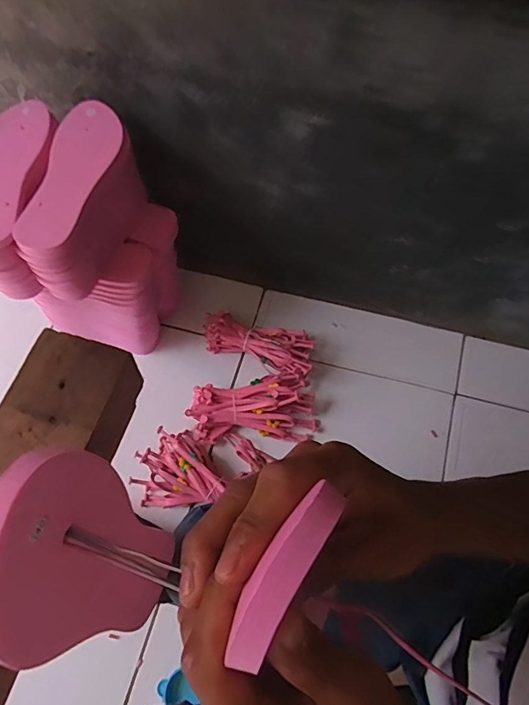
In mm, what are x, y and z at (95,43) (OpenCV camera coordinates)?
(-218, -396, 610)

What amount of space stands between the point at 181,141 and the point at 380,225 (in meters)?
0.33

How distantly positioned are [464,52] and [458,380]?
521 millimetres

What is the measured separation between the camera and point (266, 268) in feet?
2.92

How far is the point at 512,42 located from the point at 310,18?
0.20m

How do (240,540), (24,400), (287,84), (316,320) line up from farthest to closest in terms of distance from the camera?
(316,320) > (287,84) > (24,400) > (240,540)

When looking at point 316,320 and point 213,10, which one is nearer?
point 213,10

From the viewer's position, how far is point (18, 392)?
0.24 metres

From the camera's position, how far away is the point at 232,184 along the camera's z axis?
742mm

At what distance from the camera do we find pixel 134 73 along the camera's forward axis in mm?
631

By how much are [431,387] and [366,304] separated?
0.650 feet

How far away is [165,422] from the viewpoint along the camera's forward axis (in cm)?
81.3

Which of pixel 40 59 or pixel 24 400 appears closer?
pixel 24 400

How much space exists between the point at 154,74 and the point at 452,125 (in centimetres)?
38.3

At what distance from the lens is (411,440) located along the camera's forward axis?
31.28 inches

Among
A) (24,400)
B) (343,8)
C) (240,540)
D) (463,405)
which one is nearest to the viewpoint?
(240,540)

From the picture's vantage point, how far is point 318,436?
79.4cm

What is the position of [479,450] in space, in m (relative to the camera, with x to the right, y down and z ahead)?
(0.373, 0.171, 0.792)

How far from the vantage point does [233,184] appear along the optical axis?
73.9 centimetres

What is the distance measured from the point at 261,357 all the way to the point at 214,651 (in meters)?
0.69

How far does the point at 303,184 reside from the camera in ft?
2.30

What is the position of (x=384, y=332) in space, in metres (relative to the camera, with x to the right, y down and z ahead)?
(0.229, -0.036, 0.888)
